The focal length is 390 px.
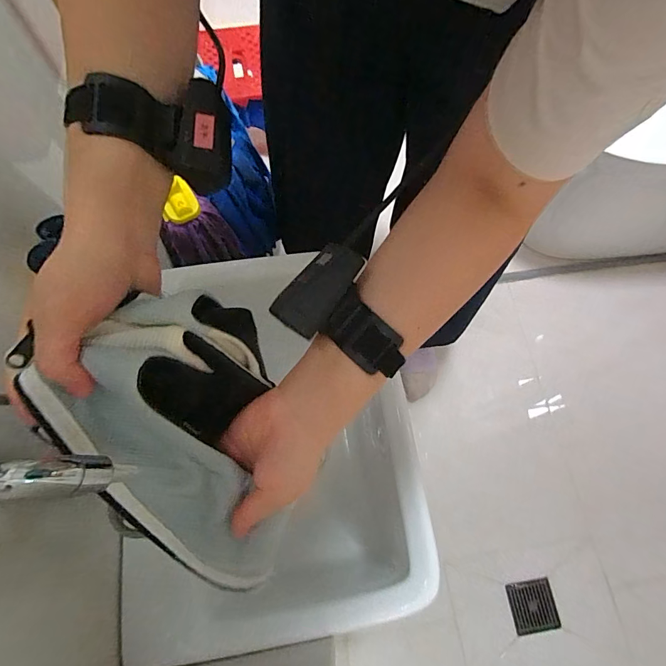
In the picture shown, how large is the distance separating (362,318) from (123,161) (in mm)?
181

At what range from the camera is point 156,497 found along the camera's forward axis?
0.923 ft

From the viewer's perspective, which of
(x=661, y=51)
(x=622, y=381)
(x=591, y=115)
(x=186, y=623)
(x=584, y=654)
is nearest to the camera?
(x=661, y=51)

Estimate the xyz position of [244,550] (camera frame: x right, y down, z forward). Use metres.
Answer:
(-0.070, 0.173, 0.295)

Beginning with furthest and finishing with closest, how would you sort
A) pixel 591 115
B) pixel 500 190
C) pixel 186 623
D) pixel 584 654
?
pixel 584 654, pixel 186 623, pixel 500 190, pixel 591 115

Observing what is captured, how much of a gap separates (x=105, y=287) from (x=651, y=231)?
4.046 ft

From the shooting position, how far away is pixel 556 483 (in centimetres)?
87.1

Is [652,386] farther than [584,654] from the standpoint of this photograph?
Yes

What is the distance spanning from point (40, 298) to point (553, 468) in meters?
1.021

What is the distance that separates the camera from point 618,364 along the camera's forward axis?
3.334ft

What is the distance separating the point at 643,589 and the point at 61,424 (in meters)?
1.058

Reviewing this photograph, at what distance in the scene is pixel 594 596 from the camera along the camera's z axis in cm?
73.2

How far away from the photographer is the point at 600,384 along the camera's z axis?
1.013 meters

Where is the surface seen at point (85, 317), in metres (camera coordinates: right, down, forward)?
(-0.147, -0.007, 0.240)

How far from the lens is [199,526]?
290 millimetres

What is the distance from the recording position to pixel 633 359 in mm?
1004

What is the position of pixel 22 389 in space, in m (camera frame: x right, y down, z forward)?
(-0.182, 0.035, 0.234)

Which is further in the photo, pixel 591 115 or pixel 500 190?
pixel 500 190

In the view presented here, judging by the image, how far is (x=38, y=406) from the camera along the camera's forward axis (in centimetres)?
23.6

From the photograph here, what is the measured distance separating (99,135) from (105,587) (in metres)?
0.388

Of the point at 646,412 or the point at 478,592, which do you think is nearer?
the point at 478,592

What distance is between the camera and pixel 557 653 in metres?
0.697

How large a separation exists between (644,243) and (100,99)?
1227 millimetres
